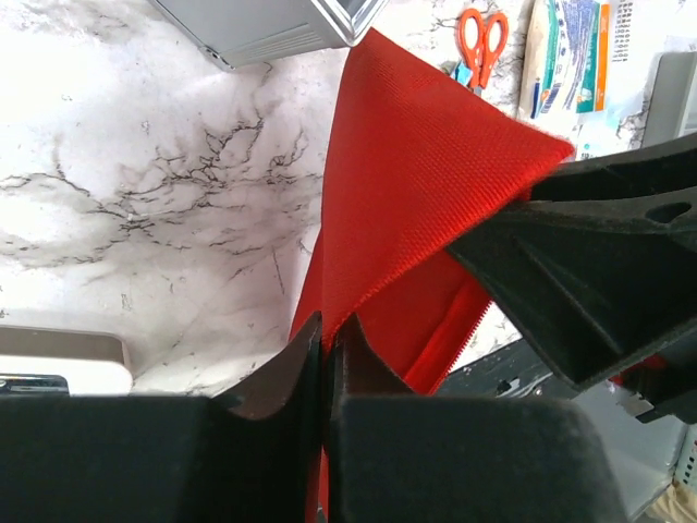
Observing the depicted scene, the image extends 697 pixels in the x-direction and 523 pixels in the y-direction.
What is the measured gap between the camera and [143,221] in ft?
0.680

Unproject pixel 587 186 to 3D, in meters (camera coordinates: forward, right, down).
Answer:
(0.149, 0.083, -0.028)

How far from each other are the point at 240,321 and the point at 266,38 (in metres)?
0.160

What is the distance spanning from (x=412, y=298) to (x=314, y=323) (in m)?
0.053

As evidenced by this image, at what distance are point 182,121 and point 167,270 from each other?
0.075 m

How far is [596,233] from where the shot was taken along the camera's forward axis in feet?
0.405

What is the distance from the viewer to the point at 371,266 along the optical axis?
0.375ft

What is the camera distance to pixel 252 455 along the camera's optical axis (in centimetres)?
4.5

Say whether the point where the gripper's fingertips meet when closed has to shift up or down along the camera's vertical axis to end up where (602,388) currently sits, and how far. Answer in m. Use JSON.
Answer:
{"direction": "down", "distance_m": 0.142}

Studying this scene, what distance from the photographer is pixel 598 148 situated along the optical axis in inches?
15.24

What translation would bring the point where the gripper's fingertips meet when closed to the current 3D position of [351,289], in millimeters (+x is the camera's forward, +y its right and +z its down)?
(-32, 7, -12)

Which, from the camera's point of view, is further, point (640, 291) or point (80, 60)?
point (80, 60)

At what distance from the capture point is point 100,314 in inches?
8.28

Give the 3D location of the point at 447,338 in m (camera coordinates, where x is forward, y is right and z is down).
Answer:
(0.168, 0.037, 0.028)

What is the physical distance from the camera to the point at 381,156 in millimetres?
132

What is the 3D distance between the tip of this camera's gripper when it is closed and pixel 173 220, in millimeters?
114

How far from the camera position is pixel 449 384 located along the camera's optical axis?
0.382 metres

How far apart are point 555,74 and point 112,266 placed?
12.43 inches

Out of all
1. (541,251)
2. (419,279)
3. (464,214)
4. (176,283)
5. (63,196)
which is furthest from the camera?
(176,283)

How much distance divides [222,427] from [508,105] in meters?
0.331

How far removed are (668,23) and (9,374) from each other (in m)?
0.549

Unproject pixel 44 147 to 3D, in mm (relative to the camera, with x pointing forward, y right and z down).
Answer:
(178, -130, -50)

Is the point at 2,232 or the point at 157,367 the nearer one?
the point at 2,232

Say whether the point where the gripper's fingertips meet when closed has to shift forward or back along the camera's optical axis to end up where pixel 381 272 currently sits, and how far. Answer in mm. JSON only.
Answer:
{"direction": "back", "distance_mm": 39}

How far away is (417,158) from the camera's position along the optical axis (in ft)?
0.393

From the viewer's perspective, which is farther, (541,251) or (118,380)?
(118,380)

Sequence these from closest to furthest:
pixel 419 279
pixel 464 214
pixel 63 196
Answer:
pixel 464 214 → pixel 419 279 → pixel 63 196
